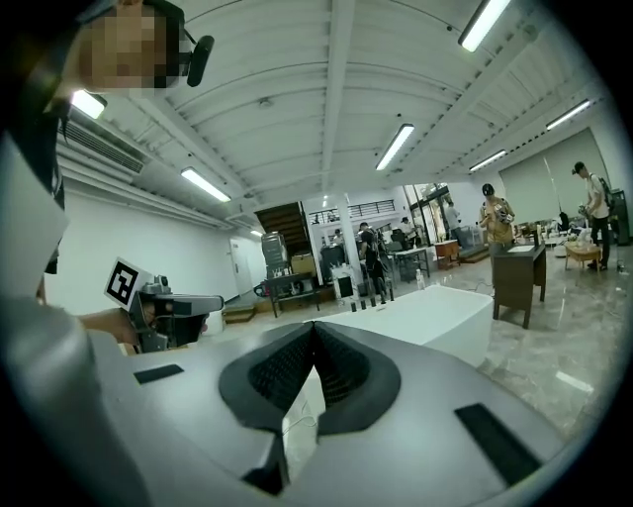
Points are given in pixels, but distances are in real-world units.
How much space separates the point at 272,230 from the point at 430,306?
4.421 m

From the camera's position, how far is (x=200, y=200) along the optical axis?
9.206 feet

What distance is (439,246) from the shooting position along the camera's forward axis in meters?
3.504

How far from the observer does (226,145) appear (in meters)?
1.631

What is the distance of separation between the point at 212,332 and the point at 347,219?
3.942 m

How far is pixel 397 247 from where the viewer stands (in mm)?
4221

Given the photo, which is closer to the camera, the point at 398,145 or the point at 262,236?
the point at 398,145

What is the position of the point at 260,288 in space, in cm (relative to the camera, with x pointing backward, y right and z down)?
(-420.3, -164.0, 109.6)

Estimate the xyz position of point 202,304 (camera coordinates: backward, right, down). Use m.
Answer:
(-0.178, -0.163, 0.076)

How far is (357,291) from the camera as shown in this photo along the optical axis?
305.2 cm

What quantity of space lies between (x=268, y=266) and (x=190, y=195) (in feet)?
8.029

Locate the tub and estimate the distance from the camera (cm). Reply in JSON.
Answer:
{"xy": [425, 317], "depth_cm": 89.0}

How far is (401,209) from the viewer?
4.818 metres

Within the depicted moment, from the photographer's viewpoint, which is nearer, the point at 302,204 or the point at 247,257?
the point at 302,204

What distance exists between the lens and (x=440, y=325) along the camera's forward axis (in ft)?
2.402

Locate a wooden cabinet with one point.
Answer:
(518, 277)

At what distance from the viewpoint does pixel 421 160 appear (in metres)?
2.870

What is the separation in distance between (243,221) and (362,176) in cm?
366.4

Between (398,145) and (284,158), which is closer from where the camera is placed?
(398,145)
